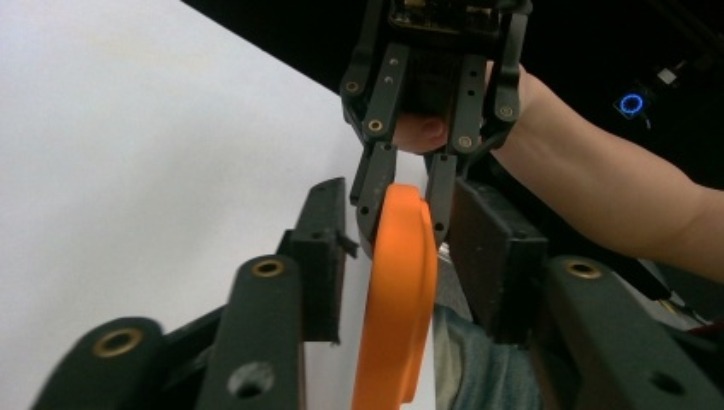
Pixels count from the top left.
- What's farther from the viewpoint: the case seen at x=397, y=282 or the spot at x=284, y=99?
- Between the case seen at x=397, y=282 and the spot at x=284, y=99, the more distant from the lens is the spot at x=284, y=99.
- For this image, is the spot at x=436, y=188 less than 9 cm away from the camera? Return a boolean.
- False
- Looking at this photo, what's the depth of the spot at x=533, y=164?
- The spot at x=533, y=164 appears at a camera distance of 30.4 cm.
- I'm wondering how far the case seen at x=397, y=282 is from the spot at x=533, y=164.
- A straight line from the spot at x=533, y=164 to the case seen at x=397, y=282 would be 25.7 cm long.
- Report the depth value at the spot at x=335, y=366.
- The distance from the camera to the spot at x=335, y=366 is 24.1 cm.
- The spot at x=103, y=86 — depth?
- From the lens, the spot at x=103, y=86 is about 28.4 cm away.
